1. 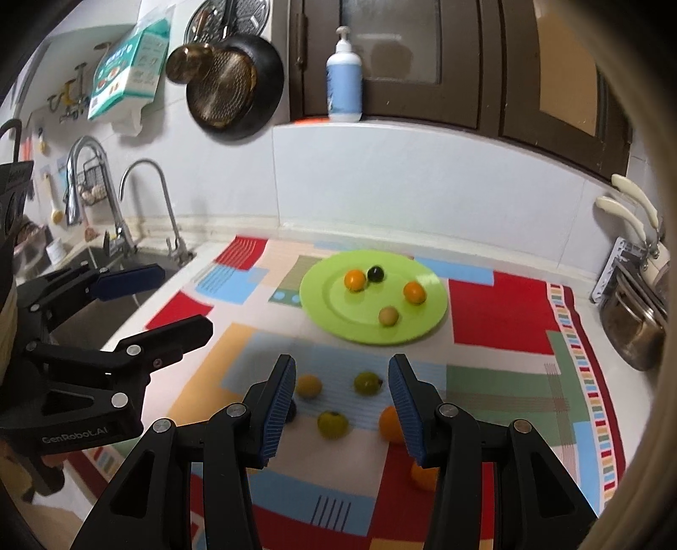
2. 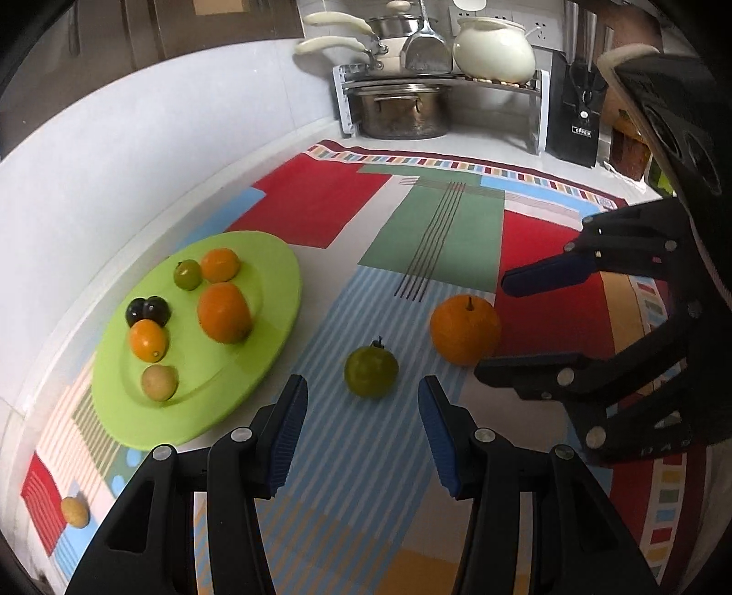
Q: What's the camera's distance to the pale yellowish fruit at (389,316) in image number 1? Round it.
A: 33 cm
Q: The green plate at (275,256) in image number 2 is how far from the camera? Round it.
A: 22 cm
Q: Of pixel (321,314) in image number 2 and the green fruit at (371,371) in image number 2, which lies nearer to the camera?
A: the green fruit at (371,371) in image number 2
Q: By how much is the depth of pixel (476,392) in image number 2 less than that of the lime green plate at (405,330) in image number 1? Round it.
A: 18 cm
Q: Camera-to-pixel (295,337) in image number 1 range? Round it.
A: 33 cm
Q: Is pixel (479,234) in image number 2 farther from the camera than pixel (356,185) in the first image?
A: no
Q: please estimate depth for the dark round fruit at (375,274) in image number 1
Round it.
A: 41 cm
